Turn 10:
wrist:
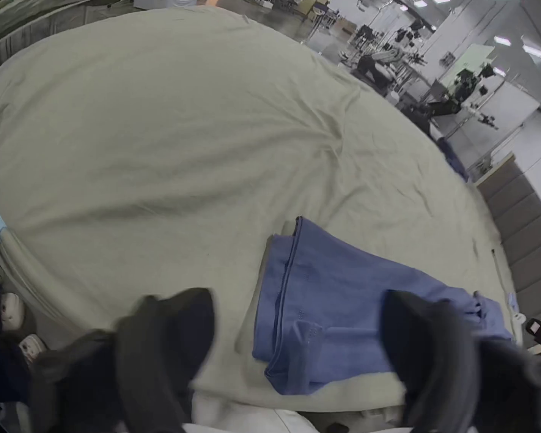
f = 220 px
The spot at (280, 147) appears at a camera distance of 30.0 cm.
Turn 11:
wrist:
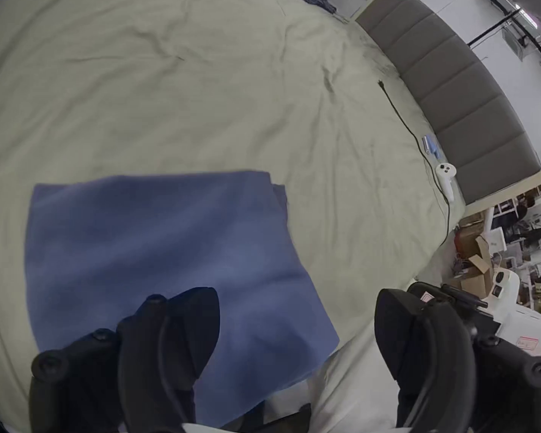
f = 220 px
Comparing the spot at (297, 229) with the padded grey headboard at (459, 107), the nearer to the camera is the spot at (297, 229).
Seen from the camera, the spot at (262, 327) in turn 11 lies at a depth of 17.2 cm.
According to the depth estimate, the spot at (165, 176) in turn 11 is 17.1 cm from the camera.
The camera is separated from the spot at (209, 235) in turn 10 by 19.6 cm.
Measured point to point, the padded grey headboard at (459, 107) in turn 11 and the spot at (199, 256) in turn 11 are 94.1 cm apart.
